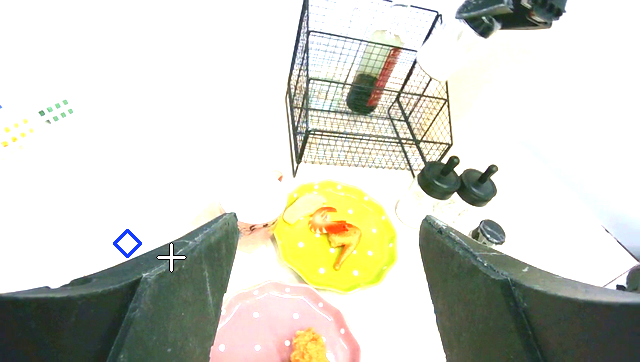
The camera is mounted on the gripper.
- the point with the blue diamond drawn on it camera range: 42.4 centimetres
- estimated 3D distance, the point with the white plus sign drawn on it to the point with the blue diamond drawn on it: 40.0 centimetres
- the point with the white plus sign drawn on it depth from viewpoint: 9.3 centimetres
